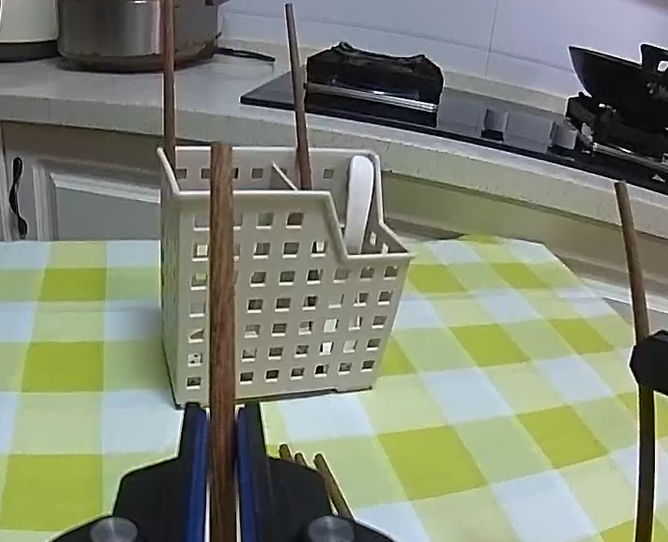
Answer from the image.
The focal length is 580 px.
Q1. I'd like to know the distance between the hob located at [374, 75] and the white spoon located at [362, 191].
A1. 54.7 cm.

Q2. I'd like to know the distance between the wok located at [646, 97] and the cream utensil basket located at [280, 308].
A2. 74.6 cm.

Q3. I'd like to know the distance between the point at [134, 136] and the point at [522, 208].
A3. 51.6 cm.

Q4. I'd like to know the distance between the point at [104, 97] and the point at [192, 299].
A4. 53.6 cm.

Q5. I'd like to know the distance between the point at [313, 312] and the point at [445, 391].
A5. 13.3 cm.

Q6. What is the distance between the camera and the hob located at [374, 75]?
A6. 87.4 cm.

